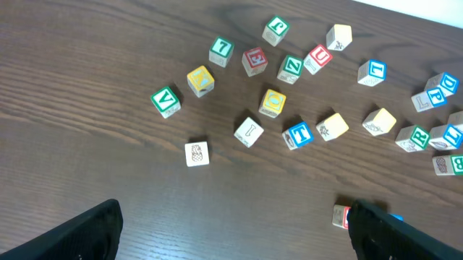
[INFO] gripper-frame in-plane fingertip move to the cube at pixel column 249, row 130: 2.4 cm to the right, 7.7 cm down
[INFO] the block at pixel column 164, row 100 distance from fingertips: 26.7 cm
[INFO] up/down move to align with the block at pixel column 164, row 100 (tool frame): 3.6 cm down
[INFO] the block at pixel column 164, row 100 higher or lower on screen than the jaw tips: higher
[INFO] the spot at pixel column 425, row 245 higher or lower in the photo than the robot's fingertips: lower
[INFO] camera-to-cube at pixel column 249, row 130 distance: 33.8 cm
